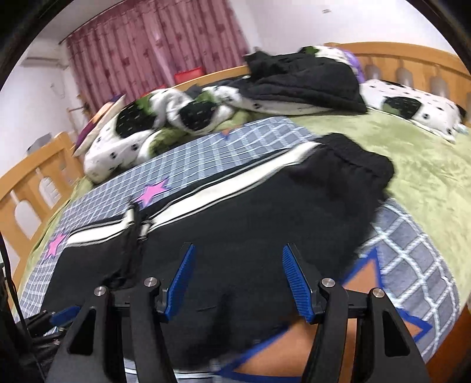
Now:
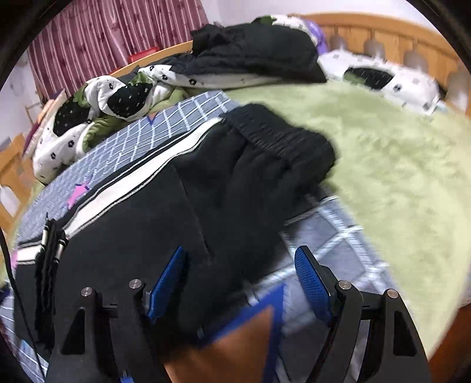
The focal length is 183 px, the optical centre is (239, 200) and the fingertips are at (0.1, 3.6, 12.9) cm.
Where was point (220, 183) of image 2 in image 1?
[328, 187]
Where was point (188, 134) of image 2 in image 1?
[288, 150]
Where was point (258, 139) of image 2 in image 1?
[351, 158]
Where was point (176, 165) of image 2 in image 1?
[289, 172]
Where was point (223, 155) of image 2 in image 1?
[327, 168]
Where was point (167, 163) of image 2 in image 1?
[277, 171]
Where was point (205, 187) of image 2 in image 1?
[315, 190]
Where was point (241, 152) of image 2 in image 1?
[340, 166]
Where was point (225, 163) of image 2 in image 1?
[330, 174]
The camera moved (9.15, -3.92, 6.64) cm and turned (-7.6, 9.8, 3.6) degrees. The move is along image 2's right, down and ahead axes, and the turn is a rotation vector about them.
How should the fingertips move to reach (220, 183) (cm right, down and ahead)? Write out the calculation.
Match in image 1: (328, 187)
Lens distortion: too large to triangulate
Estimated depth: about 15.5 cm
Right of the camera = (x - centre x) * depth / focal length = (220 - 239) * 15.5 / 183 = -1.6 cm
Down from the camera = (y - centre y) * depth / focal length = (183 - 200) * 15.5 / 183 = -1.4 cm
Offset = (right, down, depth) - fingertips = (-1.6, -1.4, 15.5) - (0.1, 3.6, 12.9) = (-1.7, -5.0, 2.6) cm
Would the fingertips close on that exact spot? no
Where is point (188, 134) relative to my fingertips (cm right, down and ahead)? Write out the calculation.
Match in image 1: (288, 150)
Lens distortion: too large to triangulate
Estimated depth: about 22.4 cm
Right of the camera: about -6.7 cm
Down from the camera: about -8.8 cm
Offset = (right, down, depth) - fingertips = (-6.7, -8.8, 22.4) - (0.1, 3.6, 12.9) = (-6.8, -12.4, 9.5) cm
Would the fingertips close on that exact spot? no
